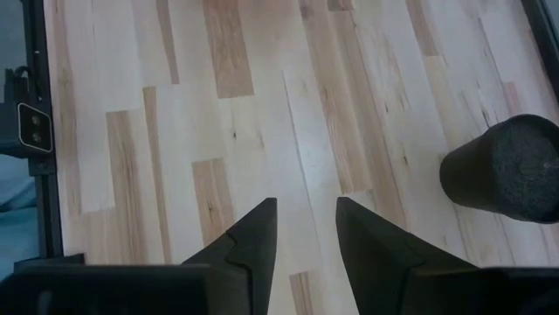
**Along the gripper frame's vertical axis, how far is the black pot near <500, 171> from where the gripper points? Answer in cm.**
Down 6.5 cm

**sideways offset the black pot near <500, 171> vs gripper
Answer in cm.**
Right 23.0 cm

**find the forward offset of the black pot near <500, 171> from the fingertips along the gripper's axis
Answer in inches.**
~7.5 in

